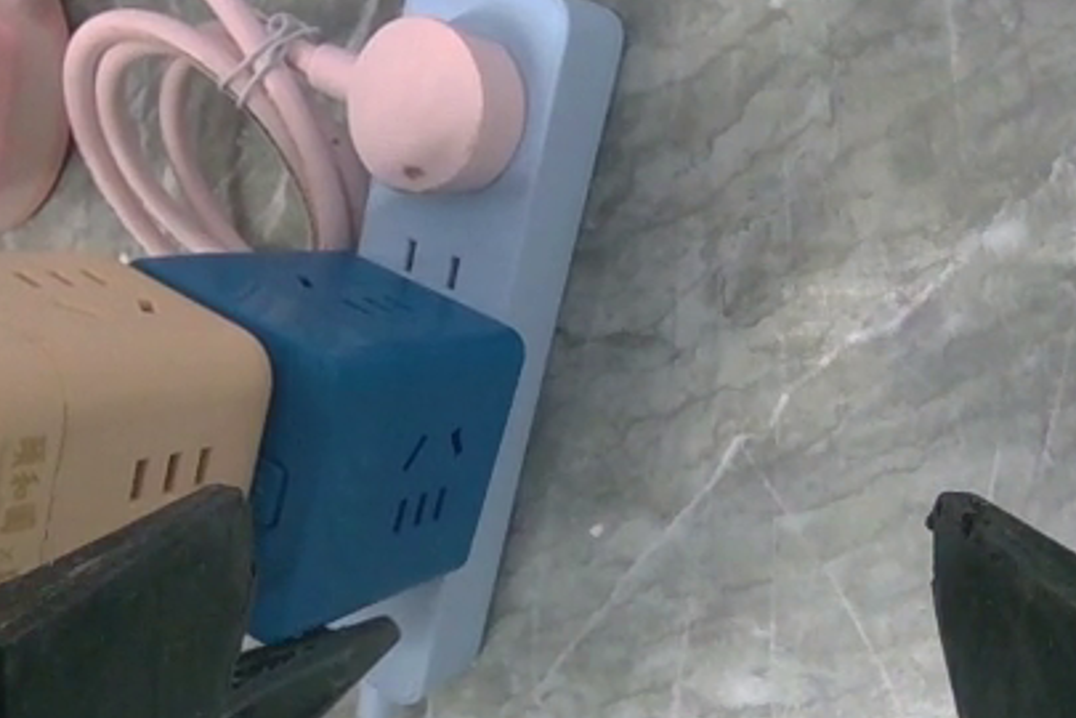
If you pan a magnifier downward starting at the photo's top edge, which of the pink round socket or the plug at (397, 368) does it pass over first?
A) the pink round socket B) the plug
A
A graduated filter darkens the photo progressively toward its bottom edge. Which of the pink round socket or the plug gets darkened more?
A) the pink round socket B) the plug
B
